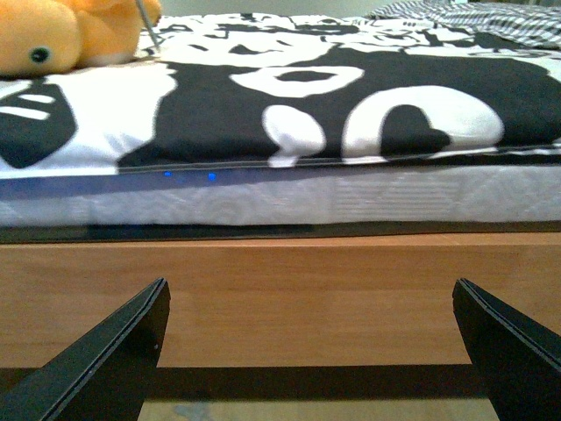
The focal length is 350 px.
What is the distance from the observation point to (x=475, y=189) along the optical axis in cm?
27.5

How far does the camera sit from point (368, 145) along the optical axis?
9.79 inches

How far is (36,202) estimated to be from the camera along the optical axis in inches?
10.56

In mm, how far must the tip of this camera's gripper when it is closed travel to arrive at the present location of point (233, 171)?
174

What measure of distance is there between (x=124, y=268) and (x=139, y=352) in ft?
0.743

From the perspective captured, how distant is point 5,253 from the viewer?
0.903 ft

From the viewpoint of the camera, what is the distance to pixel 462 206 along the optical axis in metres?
0.284

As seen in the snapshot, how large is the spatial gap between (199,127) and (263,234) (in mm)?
97

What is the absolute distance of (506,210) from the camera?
0.286 m

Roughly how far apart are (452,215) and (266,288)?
0.549ft

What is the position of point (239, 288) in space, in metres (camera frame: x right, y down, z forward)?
(-0.035, 0.063, 0.301)

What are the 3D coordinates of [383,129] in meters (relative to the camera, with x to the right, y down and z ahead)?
(0.074, -0.061, 0.250)

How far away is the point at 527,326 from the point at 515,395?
0.015m

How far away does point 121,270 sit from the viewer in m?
0.287

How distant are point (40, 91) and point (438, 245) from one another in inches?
13.54

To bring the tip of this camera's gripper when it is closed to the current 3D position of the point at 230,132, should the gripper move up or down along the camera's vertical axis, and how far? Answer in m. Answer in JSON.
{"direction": "up", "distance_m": 0.081}

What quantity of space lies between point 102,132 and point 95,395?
22.5cm

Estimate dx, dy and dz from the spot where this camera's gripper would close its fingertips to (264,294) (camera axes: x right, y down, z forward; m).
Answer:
(-0.022, 0.047, 0.205)

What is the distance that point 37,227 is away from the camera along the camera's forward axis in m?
0.284

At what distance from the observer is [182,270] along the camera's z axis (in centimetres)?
28.8

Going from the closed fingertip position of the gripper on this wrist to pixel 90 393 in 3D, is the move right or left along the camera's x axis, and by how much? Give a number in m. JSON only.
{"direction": "left", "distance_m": 0.043}

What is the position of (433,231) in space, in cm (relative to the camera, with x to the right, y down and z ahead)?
(13.0, 1.5, 29.6)
